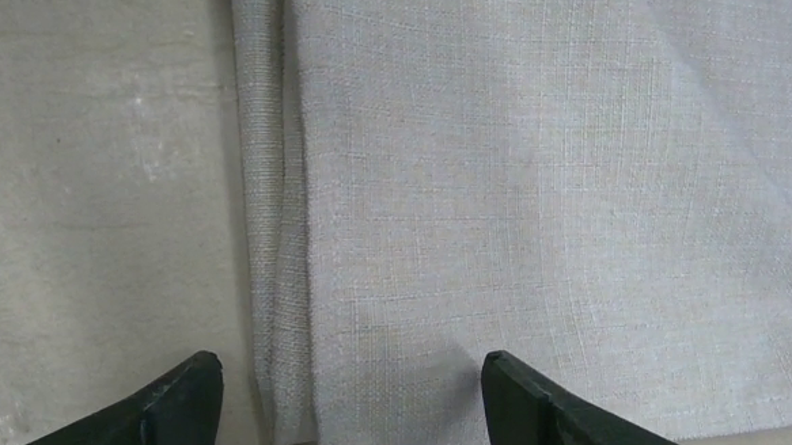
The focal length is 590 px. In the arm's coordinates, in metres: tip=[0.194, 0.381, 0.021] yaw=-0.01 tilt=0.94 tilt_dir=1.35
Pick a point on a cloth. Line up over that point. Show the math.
Cloth: pixel (584, 156)
Spot straight below the gripper: (341, 358)
Error right in the image ≈ 0.079 m
Error up in the image ≈ 0.062 m
Image right, in the arm's axes = (cos(yaw), sin(yaw)) = (cos(-0.01), sin(-0.01)) = (1.000, -0.010)
Image up, in the arm's axes = (-sin(yaw), cos(yaw)) = (0.010, 1.000)
Move = error right × image right + error up × image up = 0.079 × (1.000, -0.010) + 0.062 × (0.010, 1.000) = (0.080, 0.061) m
Goal = tip + move = (0.194, 0.381) + (0.080, 0.061) = (0.274, 0.442) m
Distance to move = √(0.080² + 0.061²) = 0.101 m
Already lined up (within 0.02 m)? 0.101 ≥ 0.02, so no
